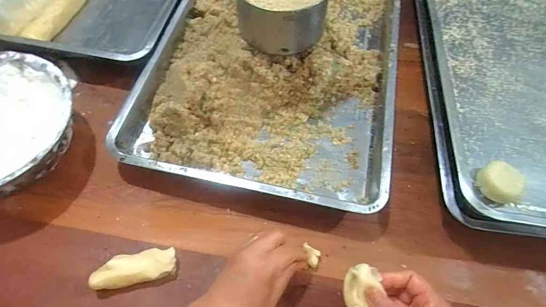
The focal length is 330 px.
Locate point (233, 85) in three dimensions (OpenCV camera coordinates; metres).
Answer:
(-0.060, -0.104, 0.503)

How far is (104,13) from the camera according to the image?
0.643 m

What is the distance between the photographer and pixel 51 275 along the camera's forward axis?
0.413 metres

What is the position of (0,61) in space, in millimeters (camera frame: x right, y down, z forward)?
(-391, -133, 477)

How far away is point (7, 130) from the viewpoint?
47.9 centimetres

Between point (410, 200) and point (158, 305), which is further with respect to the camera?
point (410, 200)

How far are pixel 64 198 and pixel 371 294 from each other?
1.377ft

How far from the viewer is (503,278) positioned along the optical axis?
44.6cm

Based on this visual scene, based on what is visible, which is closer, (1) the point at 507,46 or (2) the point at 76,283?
(2) the point at 76,283

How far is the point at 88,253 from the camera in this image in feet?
1.399

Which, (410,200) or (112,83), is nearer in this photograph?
(410,200)

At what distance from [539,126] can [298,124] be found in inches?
15.04

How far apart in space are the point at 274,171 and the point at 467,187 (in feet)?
0.823

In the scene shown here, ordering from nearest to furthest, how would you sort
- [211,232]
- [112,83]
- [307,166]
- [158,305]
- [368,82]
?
[158,305] → [211,232] → [307,166] → [368,82] → [112,83]

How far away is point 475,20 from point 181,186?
627mm

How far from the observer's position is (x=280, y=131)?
52.4cm

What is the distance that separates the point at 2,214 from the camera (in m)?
0.448

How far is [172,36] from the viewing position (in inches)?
22.36

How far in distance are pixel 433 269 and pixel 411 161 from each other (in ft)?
0.532

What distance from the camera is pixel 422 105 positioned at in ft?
1.882

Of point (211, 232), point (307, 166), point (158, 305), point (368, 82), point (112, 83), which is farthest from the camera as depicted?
point (112, 83)

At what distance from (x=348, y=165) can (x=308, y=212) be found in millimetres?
94

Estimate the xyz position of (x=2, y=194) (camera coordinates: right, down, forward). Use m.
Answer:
(-0.376, 0.058, 0.461)
